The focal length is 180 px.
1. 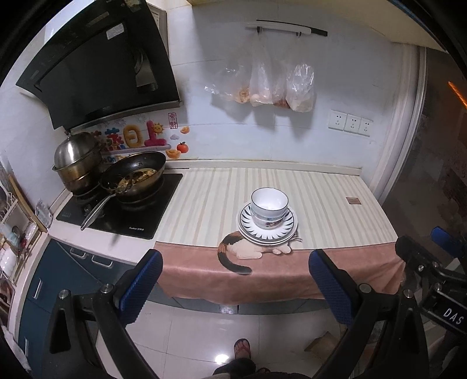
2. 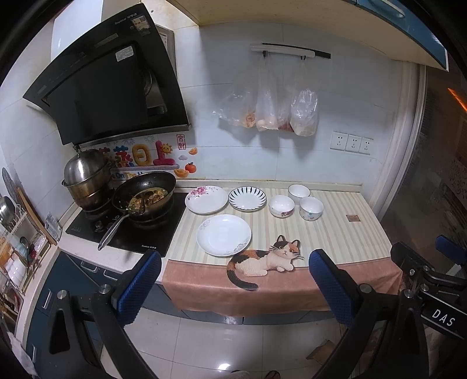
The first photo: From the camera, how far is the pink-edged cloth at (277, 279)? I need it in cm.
Roughly 49 cm.
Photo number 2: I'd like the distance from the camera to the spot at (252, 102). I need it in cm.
Roughly 63 cm.
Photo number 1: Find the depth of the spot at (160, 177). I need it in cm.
Roughly 67 cm.
